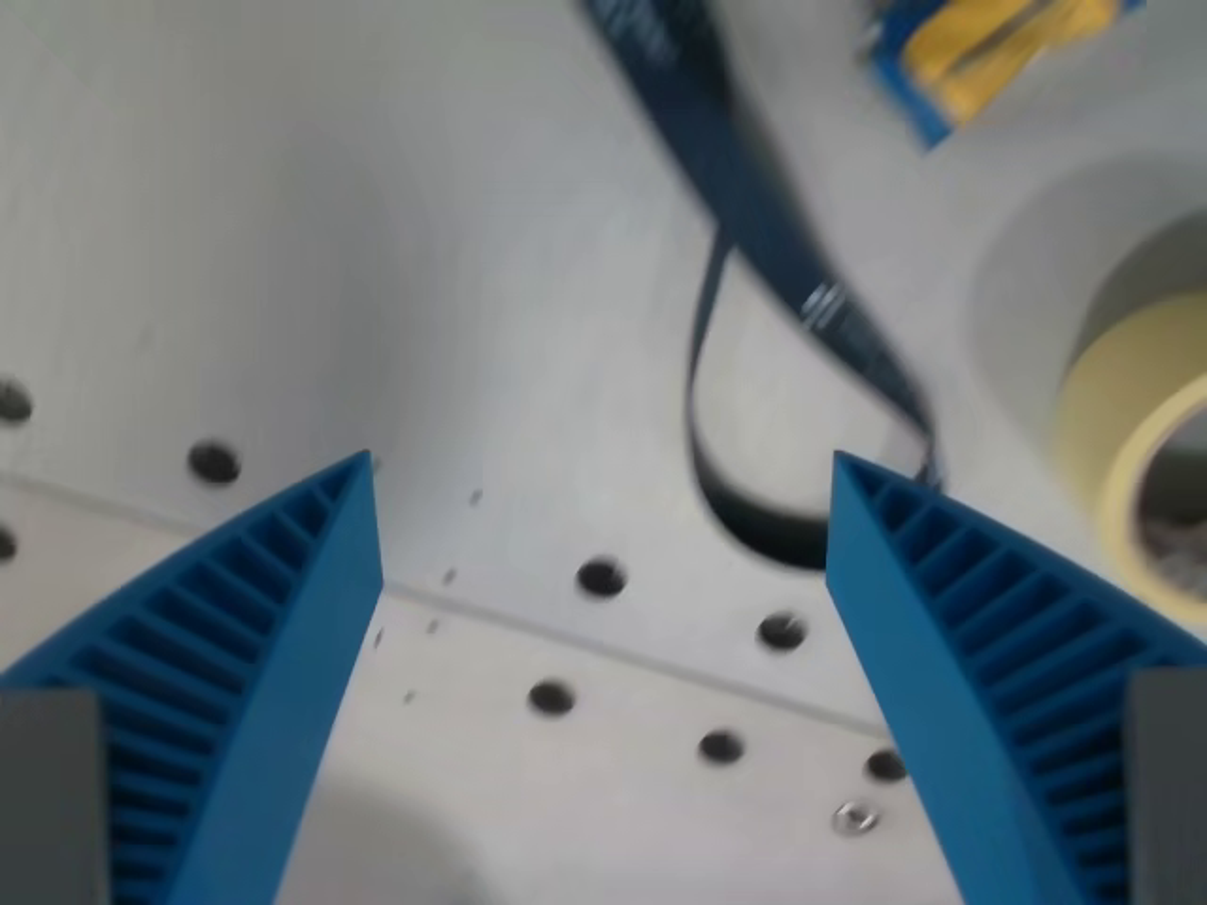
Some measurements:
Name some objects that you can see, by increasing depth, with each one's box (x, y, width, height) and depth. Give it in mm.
1. blue and yellow packet: [871, 0, 274, 147]; 291 mm
2. black lanyard strap: [583, 0, 356, 569]; 312 mm
3. beige tape roll: [1054, 294, 153, 328]; 327 mm

